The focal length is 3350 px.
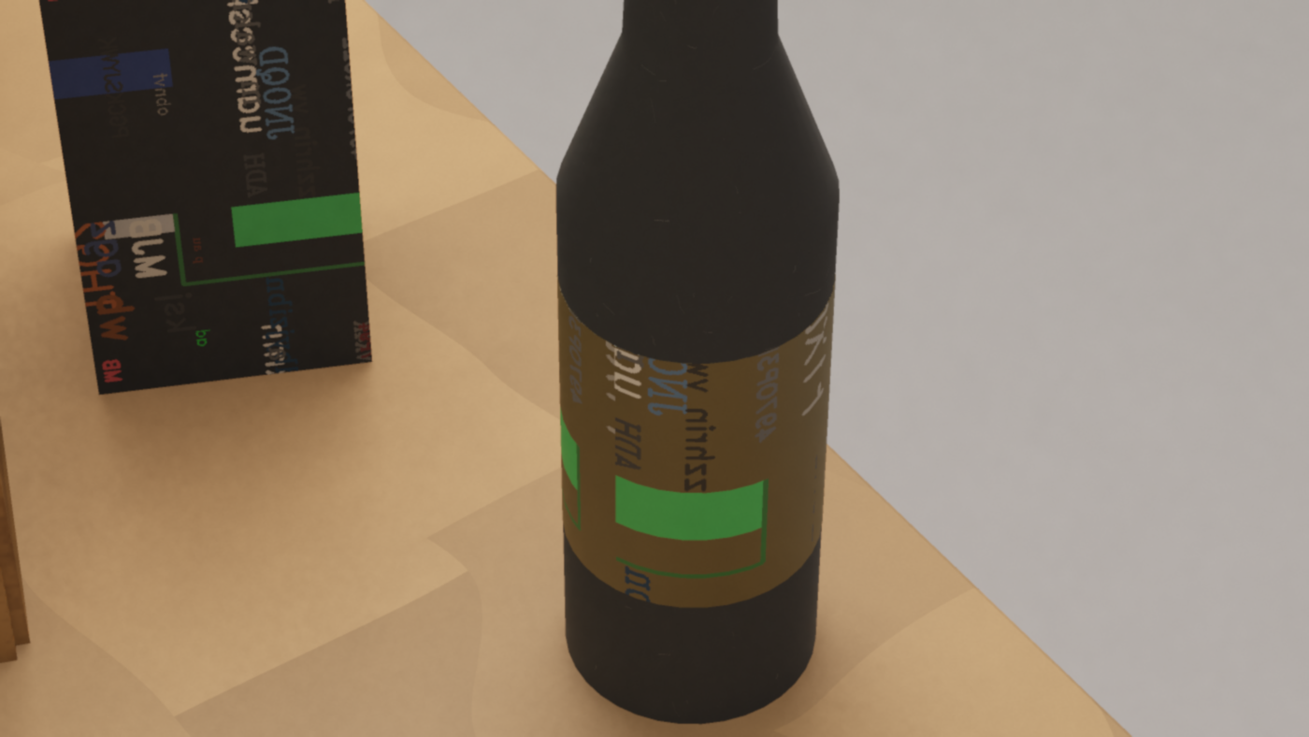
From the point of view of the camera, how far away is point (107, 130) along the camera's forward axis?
80.1 centimetres

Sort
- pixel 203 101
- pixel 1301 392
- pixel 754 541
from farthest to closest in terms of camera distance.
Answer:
1. pixel 1301 392
2. pixel 203 101
3. pixel 754 541

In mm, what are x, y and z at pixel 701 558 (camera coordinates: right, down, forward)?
(10, 42, 741)

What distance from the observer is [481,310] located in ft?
2.900

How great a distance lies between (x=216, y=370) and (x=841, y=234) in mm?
1089

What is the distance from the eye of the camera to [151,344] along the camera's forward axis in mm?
850

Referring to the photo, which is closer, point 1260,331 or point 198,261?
point 198,261

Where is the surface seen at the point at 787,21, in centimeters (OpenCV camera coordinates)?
(8.2, -21.5, 207.0)

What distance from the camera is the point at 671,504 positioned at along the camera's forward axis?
73.0 cm

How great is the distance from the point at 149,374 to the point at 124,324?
1.9 cm

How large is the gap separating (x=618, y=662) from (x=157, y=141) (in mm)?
169

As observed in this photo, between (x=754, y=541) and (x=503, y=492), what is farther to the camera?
(x=503, y=492)

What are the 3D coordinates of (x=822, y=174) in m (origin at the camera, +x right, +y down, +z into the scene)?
(0.035, -0.040, 0.695)

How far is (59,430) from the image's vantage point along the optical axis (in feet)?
2.789

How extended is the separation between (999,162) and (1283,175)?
0.166 m

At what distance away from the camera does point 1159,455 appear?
5.885 feet

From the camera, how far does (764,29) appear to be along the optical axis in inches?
26.26

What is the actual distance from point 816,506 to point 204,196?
17.6 cm

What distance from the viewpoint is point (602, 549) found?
751mm

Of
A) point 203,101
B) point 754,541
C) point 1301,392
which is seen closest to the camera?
point 754,541

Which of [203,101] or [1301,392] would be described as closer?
[203,101]

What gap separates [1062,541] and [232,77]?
3.322ft

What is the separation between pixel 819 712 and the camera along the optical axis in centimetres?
78.3
